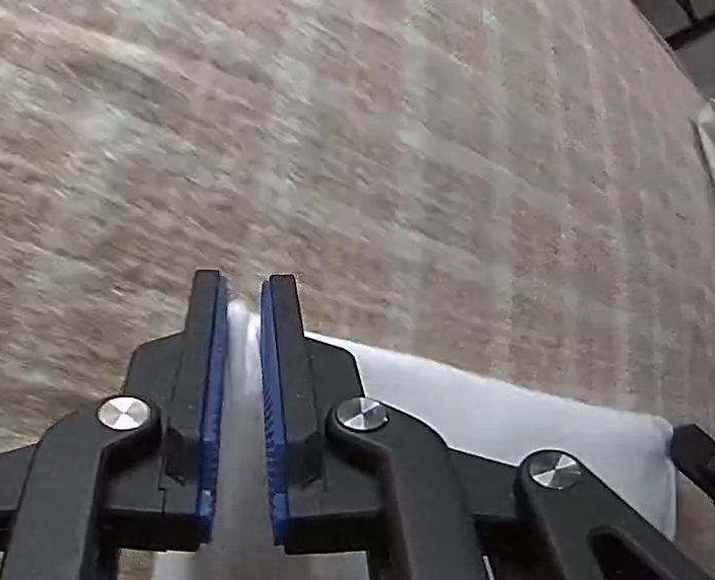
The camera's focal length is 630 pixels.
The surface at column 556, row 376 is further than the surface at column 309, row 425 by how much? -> ~15.0 centimetres
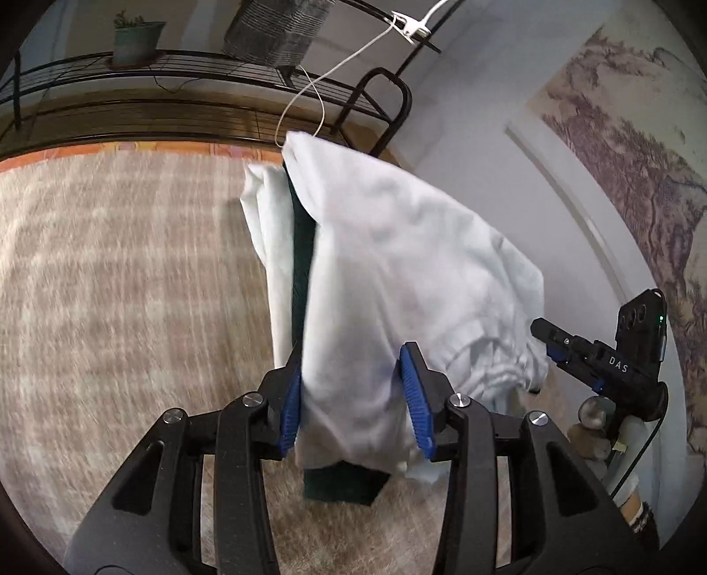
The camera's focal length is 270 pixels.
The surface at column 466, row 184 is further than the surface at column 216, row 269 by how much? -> ~82.1 centimetres
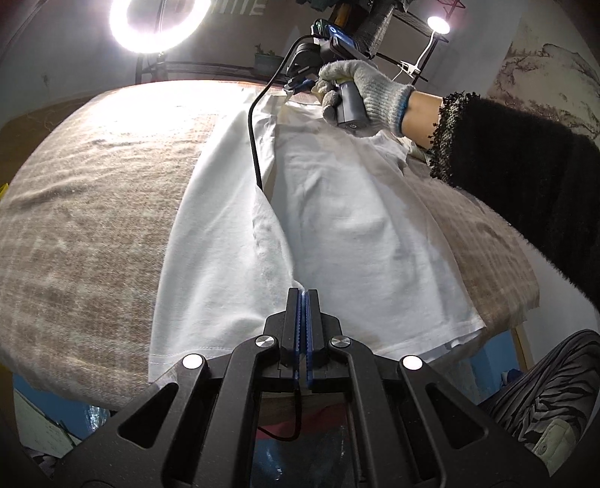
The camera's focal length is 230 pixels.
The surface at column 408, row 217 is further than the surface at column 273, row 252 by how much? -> ~9.4 centimetres
